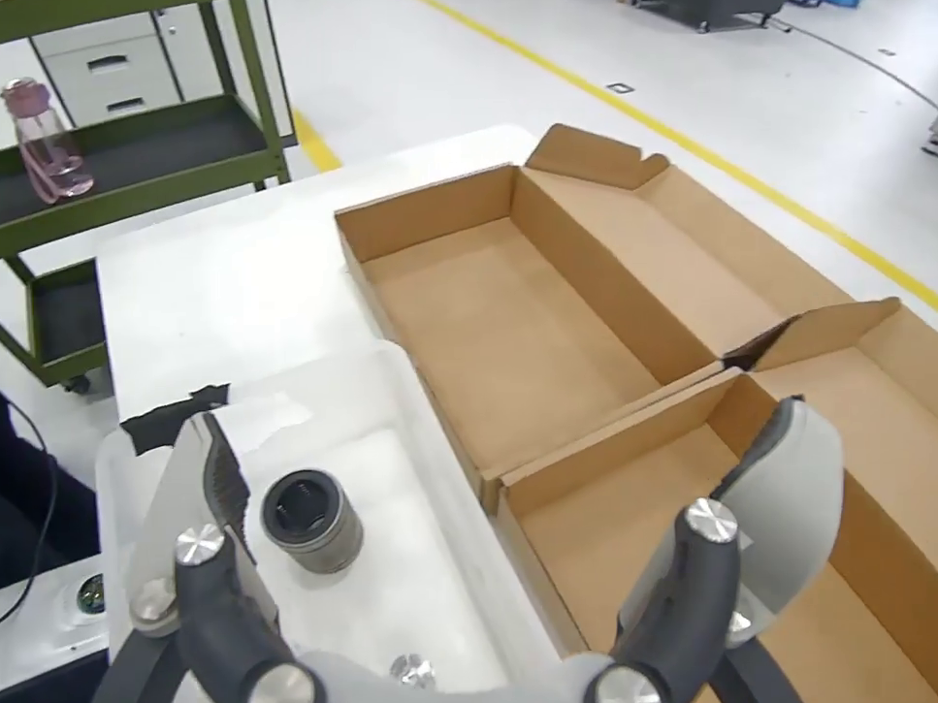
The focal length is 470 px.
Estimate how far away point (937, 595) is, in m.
0.259
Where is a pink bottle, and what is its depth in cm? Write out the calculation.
Pixel: (47, 143)
Opposite edges: (19, 151), (66, 129)
Size in pixels = sqrt((66 - 19)^2 + (151 - 129)^2) = 52 px
True size ≈ 9.7 cm
Distance from the camera = focal length * true size / size in pixels = 470 * 9.7 / 52 = 87.7 cm
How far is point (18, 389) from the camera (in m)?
1.131
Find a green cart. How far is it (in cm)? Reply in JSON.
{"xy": [65, 14], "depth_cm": 63.3}
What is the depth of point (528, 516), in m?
0.344
